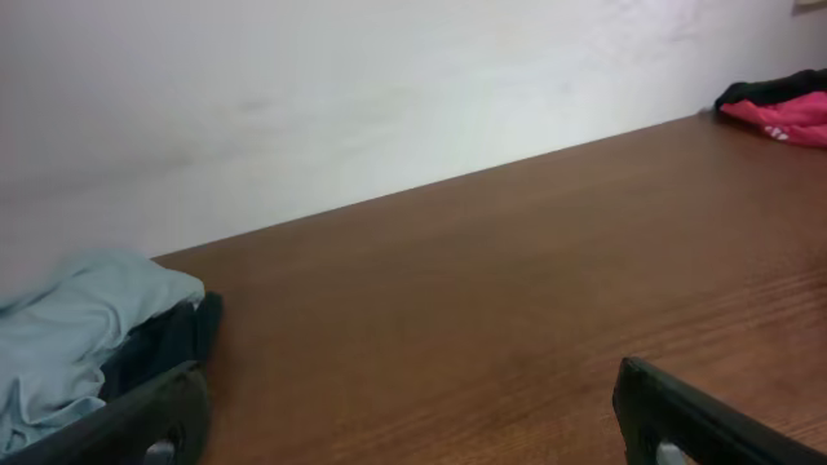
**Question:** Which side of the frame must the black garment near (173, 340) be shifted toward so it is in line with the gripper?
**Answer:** Right.

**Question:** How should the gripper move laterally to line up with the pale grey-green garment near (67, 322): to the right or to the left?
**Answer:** Left.

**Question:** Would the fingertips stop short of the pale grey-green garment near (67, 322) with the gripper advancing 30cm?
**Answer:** Nope.

